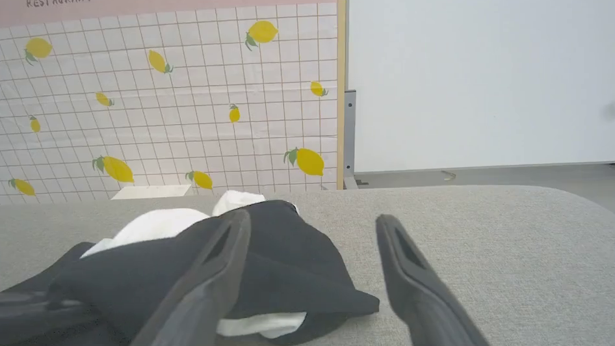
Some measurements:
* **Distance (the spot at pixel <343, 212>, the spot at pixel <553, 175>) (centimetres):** 125.2
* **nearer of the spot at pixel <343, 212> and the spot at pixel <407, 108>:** spot at pixel <343, 212>
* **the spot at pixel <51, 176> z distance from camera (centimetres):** 99.6
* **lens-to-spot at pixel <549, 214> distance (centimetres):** 38.6
